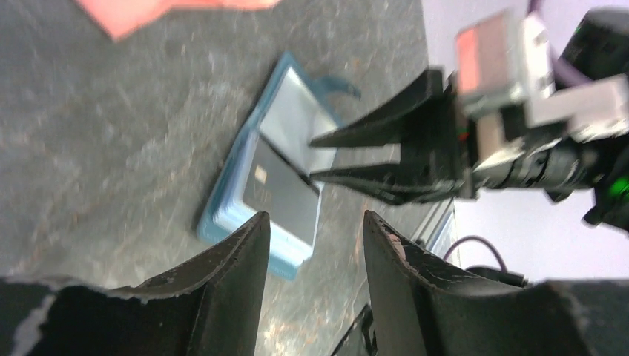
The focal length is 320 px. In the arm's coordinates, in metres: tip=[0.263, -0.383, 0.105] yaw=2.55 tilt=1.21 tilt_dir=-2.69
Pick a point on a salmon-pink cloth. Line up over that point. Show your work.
Salmon-pink cloth: pixel (121, 15)
Where the gripper would land: (209, 214)
Offset right in the picture ≈ -0.054 m
Offset up in the picture ≈ 0.102 m
Picture right, in the arm's axes = (cos(yaw), sin(yaw)) = (cos(2.55), sin(2.55)) = (-0.830, 0.558)
Picture up, in the arm's axes = (-sin(yaw), cos(yaw)) = (-0.558, -0.830)
Move = offset right · picture right + offset up · picture up = -0.054 · (-0.830, 0.558) + 0.102 · (-0.558, -0.830) = (-0.012, -0.115) m
Goal = tip + move = (0.263, -0.383) + (-0.012, -0.115) = (0.251, -0.498) m
Length of the move = √((-0.012)² + (-0.115)²) = 0.116 m
Lined up to begin with (within 0.02 m)? 0.116 ≥ 0.02, so no
